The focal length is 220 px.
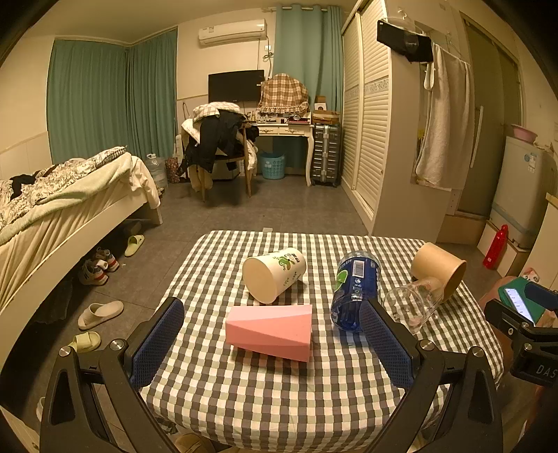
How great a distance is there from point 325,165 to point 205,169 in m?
1.304

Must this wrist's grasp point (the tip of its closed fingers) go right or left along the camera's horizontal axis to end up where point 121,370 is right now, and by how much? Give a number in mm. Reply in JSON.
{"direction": "left", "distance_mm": 49}

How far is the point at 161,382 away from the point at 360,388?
232 mm

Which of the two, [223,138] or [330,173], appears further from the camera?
[330,173]

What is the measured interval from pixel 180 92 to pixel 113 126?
120.2 centimetres

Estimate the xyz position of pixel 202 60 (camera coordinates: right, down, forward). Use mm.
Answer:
(-933, -2432, 2077)

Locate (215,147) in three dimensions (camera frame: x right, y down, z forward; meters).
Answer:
(-0.426, -0.698, 1.517)

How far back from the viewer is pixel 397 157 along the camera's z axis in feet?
3.588

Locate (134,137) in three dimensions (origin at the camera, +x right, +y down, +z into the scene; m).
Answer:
(-2.298, -1.696, 2.779)

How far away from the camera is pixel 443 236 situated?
4.428 feet

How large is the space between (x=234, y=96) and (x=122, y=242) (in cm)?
216.9

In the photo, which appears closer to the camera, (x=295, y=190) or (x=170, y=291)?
(x=170, y=291)

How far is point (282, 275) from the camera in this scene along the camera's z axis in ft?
0.951

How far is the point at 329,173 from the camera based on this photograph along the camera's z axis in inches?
91.60

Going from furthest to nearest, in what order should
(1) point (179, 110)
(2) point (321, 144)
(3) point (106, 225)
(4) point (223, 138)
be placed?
1. (1) point (179, 110)
2. (2) point (321, 144)
3. (4) point (223, 138)
4. (3) point (106, 225)

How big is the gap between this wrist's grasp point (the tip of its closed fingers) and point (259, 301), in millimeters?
195

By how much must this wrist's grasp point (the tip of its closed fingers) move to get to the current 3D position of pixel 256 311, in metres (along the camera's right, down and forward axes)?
(-0.016, 0.047, 0.103)

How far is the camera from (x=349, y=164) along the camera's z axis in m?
2.115

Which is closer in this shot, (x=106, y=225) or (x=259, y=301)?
(x=259, y=301)

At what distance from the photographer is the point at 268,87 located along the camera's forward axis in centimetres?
215.5

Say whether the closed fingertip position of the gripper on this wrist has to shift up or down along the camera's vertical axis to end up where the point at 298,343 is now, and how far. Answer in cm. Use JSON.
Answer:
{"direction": "down", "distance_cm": 7.2}

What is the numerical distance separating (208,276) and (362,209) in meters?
1.599

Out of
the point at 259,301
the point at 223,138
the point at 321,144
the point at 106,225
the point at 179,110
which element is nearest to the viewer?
the point at 259,301

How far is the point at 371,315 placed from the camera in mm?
96

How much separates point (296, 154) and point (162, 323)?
270.0 cm

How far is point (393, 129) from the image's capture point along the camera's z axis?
100.6cm

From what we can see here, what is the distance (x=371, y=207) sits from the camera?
5.067 ft
